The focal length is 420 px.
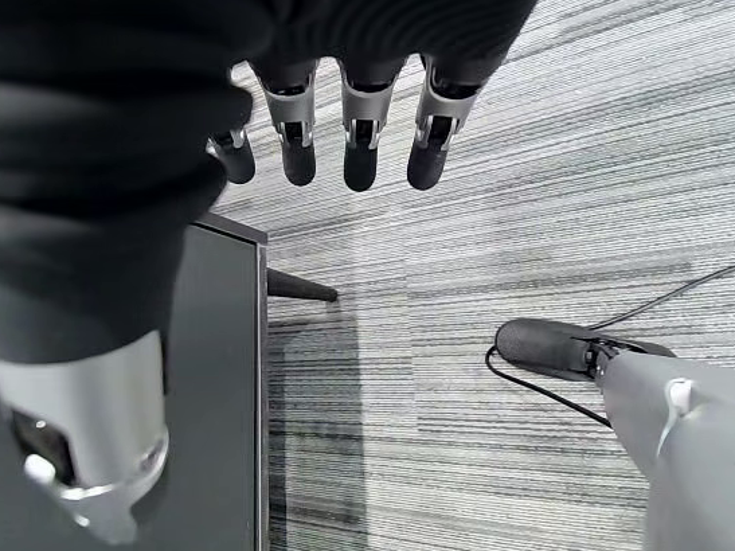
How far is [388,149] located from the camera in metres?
0.667

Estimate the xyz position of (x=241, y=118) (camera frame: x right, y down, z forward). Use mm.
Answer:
(-22, -27, 71)

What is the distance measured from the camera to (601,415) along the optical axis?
1.703 feet

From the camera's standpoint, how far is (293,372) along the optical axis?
2.220ft

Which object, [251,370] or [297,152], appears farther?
[251,370]

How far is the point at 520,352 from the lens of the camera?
54.1 cm

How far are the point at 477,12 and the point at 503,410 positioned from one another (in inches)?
21.60

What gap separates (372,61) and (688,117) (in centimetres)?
59.4

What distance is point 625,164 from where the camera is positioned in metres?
0.548

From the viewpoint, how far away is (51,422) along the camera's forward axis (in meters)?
0.060

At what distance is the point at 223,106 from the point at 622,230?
0.576 m

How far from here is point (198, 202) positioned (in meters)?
0.065

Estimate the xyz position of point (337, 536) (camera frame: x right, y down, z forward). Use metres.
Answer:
(-0.043, 0.379, 0.610)

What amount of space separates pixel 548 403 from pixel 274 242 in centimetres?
47.6

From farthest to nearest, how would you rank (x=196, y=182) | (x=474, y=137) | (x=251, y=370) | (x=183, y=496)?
1. (x=474, y=137)
2. (x=251, y=370)
3. (x=183, y=496)
4. (x=196, y=182)

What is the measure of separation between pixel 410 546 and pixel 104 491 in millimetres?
606

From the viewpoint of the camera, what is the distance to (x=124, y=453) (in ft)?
0.226

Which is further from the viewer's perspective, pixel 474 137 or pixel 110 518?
pixel 474 137

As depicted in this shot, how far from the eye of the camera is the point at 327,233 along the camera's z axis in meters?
0.689

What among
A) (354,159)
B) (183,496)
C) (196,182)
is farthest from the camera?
(183,496)

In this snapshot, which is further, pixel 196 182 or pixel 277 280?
pixel 277 280

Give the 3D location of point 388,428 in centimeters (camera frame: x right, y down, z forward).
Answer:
(3.0, 21.7, 60.6)
